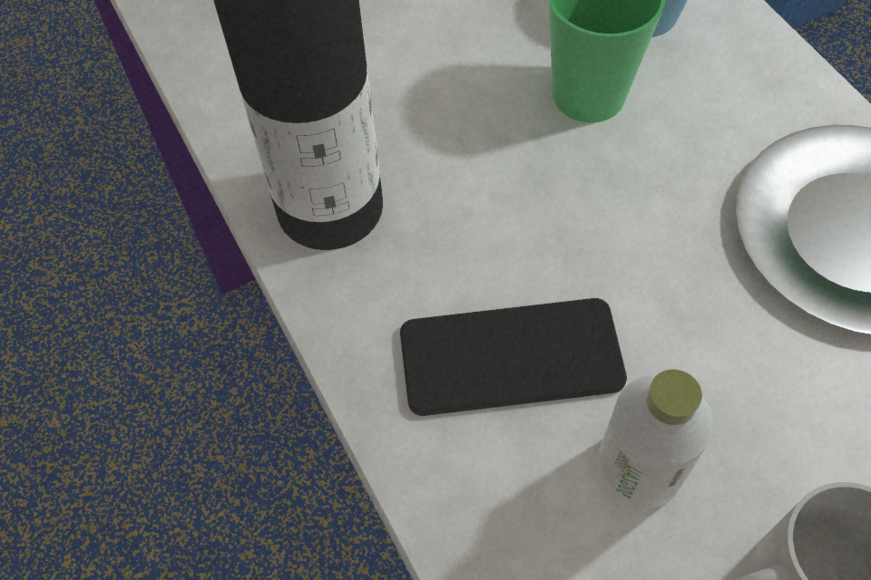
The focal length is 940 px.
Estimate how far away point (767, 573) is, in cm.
55.0
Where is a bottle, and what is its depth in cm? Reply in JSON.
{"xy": [654, 439], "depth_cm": 56.3}
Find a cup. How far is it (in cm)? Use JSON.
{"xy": [598, 58], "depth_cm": 73.5}
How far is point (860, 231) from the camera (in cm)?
74.8
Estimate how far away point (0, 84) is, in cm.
186.5
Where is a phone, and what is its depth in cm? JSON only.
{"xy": [511, 356], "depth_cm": 69.5}
